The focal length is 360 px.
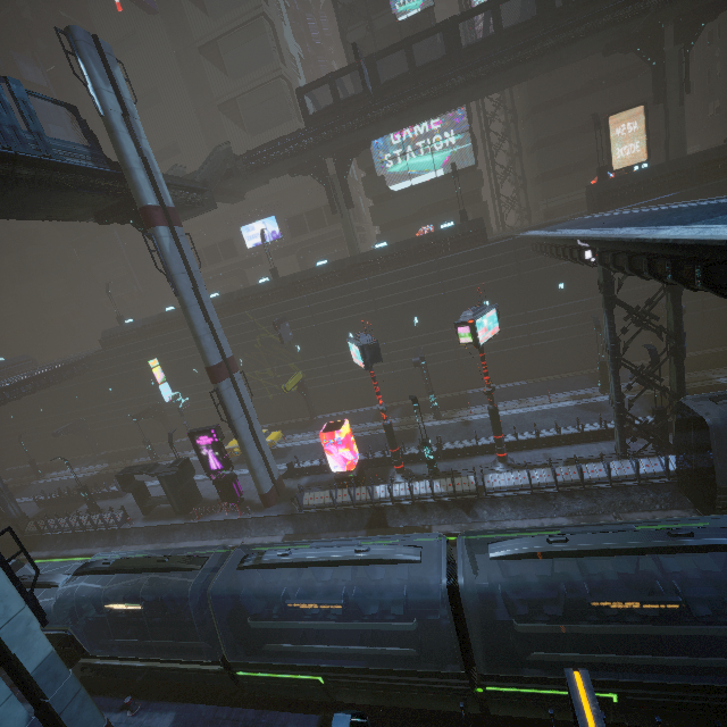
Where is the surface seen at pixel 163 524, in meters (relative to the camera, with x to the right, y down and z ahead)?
(-14.27, 11.44, 25.88)

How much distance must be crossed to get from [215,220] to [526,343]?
41767 mm

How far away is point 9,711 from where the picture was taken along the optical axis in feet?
34.0

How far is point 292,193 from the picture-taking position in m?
45.2

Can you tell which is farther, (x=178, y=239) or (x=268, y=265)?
(x=268, y=265)

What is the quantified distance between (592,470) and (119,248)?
6181 cm

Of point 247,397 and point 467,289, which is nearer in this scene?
point 247,397

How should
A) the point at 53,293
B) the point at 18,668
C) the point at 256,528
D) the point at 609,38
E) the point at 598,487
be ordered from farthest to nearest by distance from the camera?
1. the point at 53,293
2. the point at 609,38
3. the point at 256,528
4. the point at 598,487
5. the point at 18,668

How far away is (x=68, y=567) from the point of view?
55.5ft

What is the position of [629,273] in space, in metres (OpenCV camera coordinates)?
(9.98, -3.38, 13.62)

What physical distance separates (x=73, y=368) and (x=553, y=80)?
5558 centimetres

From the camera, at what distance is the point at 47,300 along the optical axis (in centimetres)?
5856

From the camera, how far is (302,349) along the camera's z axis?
1391 inches

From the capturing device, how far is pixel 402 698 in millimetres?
11219

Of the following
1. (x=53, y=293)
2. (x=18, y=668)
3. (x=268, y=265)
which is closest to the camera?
(x=18, y=668)

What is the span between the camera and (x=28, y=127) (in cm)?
1524

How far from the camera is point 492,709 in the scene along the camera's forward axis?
10.6 meters

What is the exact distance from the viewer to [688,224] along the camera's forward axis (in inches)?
374

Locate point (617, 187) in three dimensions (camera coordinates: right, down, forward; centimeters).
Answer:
(1825, -1261, 2612)

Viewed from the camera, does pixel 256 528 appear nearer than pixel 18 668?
No

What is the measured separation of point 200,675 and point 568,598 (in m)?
12.9

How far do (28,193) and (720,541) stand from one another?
26745 mm

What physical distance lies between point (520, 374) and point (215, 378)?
24659 mm
